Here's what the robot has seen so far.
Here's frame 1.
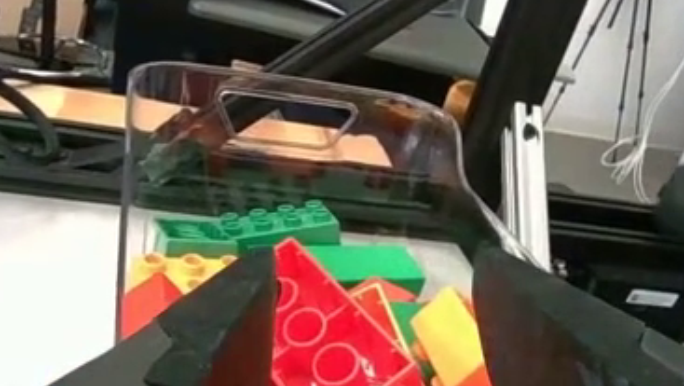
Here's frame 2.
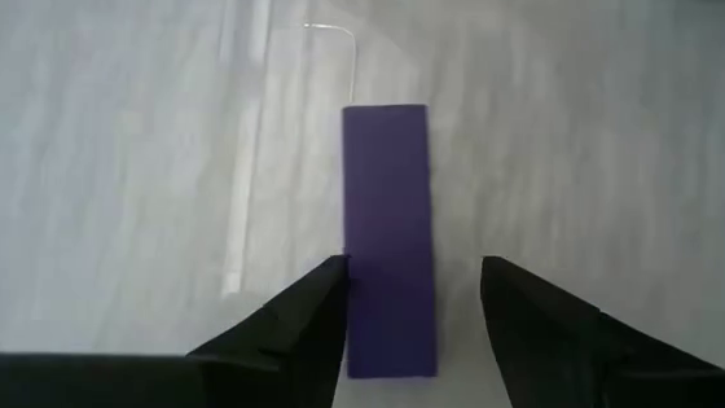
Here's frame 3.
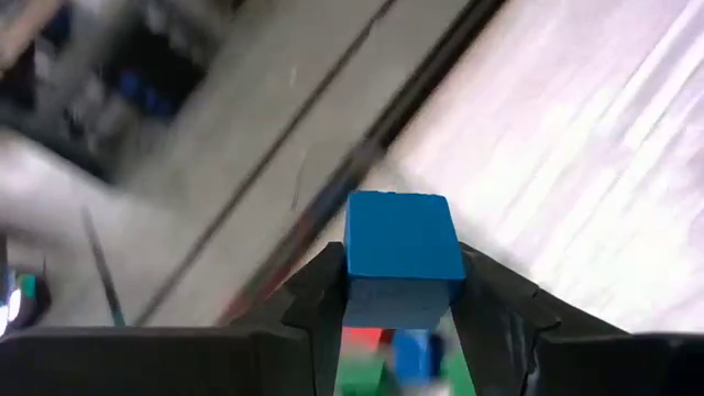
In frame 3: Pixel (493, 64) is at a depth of 12.3 inches.
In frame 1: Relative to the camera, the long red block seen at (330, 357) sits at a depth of 6.8 inches.
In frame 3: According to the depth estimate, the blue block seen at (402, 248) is 3.6 inches from the camera.
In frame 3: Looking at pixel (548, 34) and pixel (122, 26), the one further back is pixel (122, 26).
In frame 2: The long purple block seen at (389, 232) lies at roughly 5.1 inches from the camera.
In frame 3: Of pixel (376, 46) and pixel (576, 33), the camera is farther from pixel (376, 46).
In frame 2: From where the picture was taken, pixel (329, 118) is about 5.4 inches away.
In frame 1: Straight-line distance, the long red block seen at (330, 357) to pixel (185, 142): 7.7 inches.
